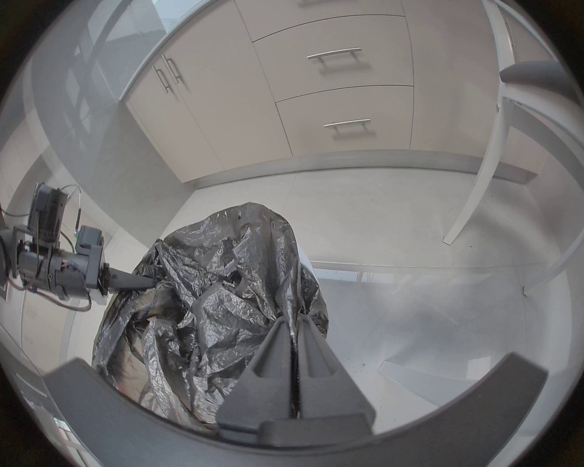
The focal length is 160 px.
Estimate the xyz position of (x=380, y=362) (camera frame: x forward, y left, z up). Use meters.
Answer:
(0.235, -0.177, -0.257)

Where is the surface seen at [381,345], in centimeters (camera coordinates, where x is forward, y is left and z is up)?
(25.5, -18.4, -23.0)

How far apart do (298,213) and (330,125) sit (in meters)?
0.327

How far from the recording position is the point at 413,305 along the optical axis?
28.1 cm

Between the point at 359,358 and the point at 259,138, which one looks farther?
the point at 259,138

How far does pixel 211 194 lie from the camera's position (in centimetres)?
87.5

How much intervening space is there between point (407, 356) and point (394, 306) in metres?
0.115

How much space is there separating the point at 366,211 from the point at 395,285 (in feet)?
0.816

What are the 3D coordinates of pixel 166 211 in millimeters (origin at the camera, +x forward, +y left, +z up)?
(813, 776, 138)

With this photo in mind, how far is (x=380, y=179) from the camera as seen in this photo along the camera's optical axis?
55.6 cm

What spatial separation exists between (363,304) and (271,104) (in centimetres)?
66.3

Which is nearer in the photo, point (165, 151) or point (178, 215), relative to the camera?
point (165, 151)

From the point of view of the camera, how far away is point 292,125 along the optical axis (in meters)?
0.503

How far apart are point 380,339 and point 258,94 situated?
0.774m

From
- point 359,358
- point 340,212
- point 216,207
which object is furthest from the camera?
point 216,207

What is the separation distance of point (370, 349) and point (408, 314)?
11.4cm

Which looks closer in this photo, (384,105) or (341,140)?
(384,105)

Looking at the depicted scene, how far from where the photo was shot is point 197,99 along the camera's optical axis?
45.2cm

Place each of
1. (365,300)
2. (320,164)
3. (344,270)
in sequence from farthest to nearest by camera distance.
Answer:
(320,164)
(344,270)
(365,300)

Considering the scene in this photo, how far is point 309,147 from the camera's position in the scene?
562 millimetres

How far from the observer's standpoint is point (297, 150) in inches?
22.98

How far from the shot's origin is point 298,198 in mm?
611

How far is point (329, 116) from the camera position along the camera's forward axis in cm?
44.8
